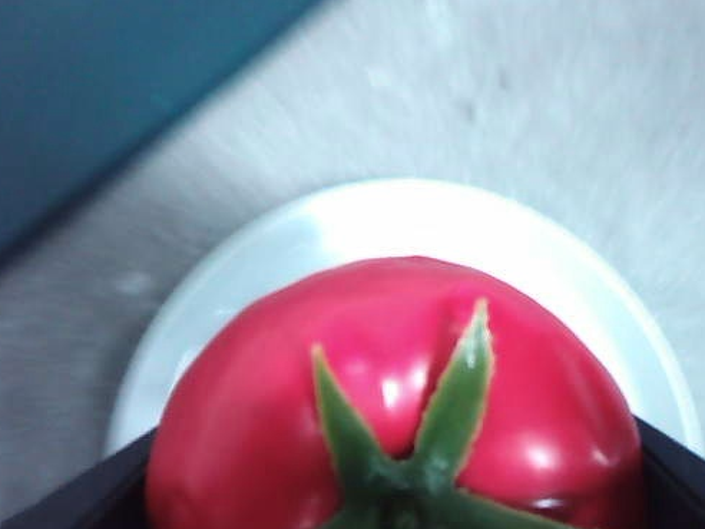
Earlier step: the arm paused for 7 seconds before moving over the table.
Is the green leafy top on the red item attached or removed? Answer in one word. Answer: Attached
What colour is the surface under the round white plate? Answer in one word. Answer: Grey
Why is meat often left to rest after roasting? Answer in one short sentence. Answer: Resting helps the meat keep more of its juices when it is cut.
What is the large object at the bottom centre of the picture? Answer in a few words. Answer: A red tomato
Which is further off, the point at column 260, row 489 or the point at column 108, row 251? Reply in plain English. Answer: Seen from the camera, of the point at column 260, row 489 and the point at column 108, row 251 the further one is the point at column 108, row 251.
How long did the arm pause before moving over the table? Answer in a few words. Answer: 7 seconds
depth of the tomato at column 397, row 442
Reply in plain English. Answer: Along the camera's viewing axis, the tomato at column 397, row 442 is 8.9 centimeters out.
